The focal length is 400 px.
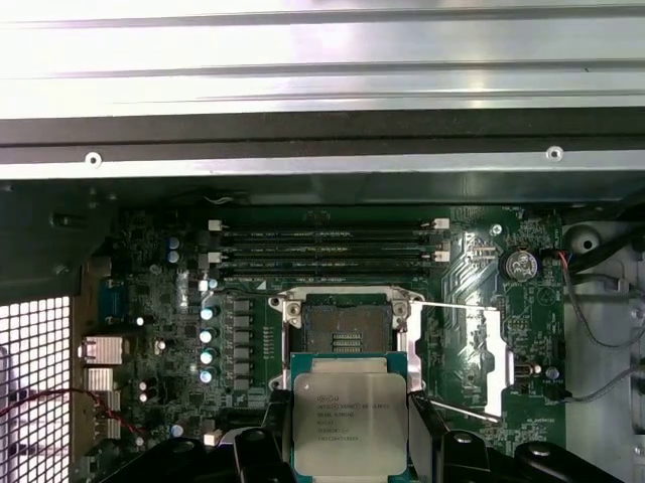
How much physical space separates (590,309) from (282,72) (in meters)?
0.273

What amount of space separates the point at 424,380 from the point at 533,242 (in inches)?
4.58

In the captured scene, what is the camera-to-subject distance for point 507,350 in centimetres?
20.7

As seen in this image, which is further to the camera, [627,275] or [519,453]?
[627,275]

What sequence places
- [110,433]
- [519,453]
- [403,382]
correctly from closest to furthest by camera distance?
[519,453], [403,382], [110,433]

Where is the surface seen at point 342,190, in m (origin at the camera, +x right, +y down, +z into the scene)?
(0.012, -0.031, 0.223)

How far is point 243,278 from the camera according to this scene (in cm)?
26.7

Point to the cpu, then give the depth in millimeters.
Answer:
(350, 421), 149 millimeters

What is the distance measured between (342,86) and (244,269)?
147mm

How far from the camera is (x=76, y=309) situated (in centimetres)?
23.8

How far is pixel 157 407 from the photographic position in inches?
10.46

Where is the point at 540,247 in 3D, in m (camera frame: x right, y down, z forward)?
(0.145, 0.000, 0.262)

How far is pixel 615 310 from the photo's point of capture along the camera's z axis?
0.893 feet

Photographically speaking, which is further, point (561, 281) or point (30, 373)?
point (561, 281)

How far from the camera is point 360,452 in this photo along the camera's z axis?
0.148 m

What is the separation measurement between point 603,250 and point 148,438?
0.332 m

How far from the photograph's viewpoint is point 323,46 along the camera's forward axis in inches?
11.29

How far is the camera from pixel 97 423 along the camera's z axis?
253 mm
